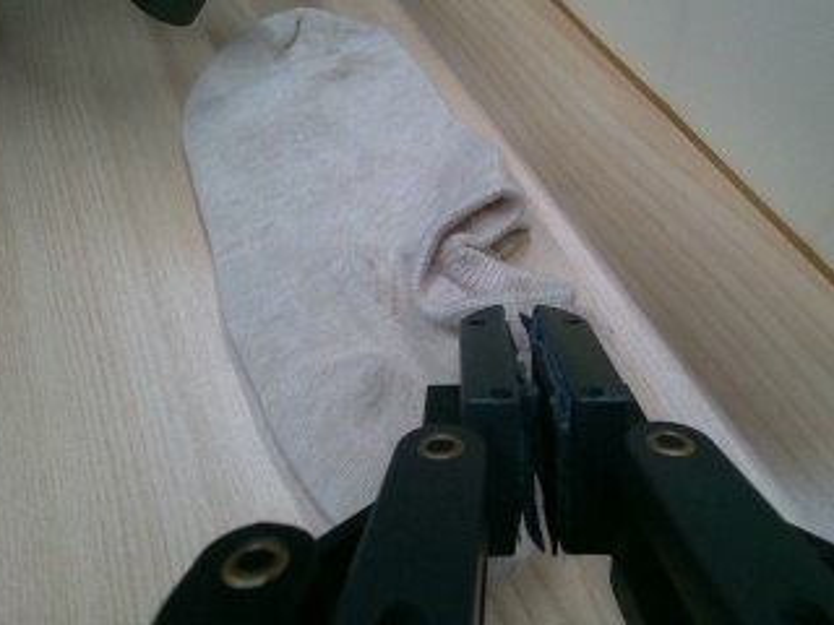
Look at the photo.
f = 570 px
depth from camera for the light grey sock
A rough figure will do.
approximately 16 cm
